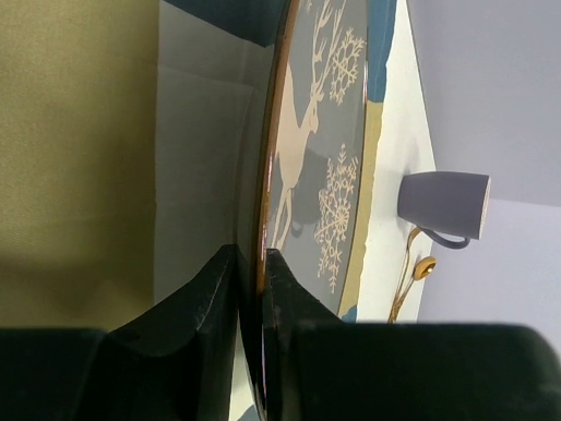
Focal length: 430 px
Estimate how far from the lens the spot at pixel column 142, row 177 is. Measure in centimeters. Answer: Depth: 14.8 cm.
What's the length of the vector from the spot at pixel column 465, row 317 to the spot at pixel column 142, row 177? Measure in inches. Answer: About 36.3 in, straight-line.
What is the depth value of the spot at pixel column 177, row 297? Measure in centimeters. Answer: About 9.6 cm.
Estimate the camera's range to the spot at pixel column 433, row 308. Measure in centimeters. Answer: Somewhere near 94.8 cm.
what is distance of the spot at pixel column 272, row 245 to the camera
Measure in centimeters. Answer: That's 18.5 cm.
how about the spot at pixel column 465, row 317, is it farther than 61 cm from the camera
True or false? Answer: true
